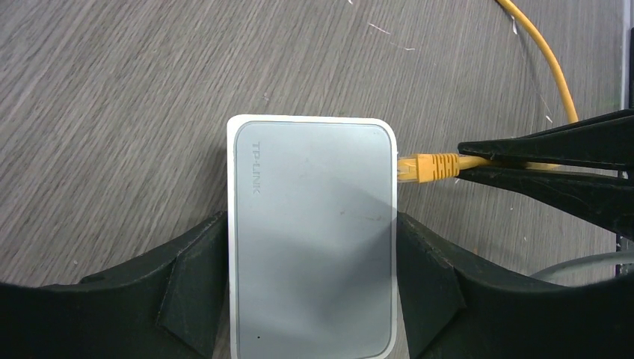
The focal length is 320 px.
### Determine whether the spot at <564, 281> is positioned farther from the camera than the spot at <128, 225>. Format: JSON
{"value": true}

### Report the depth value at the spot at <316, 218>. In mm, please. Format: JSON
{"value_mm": 126}

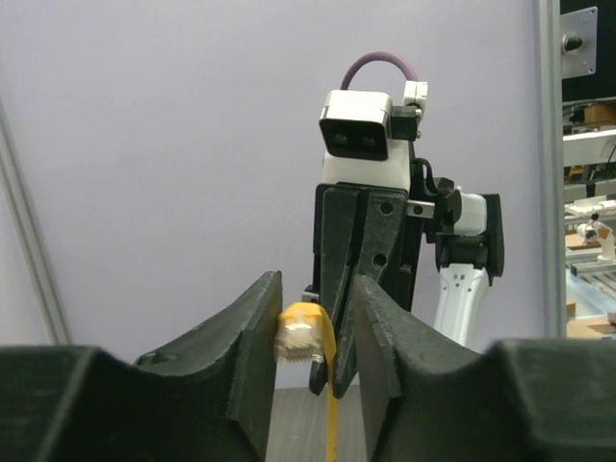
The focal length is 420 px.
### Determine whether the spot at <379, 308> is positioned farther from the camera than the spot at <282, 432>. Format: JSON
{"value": false}

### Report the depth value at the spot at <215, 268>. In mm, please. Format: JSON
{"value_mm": 838}

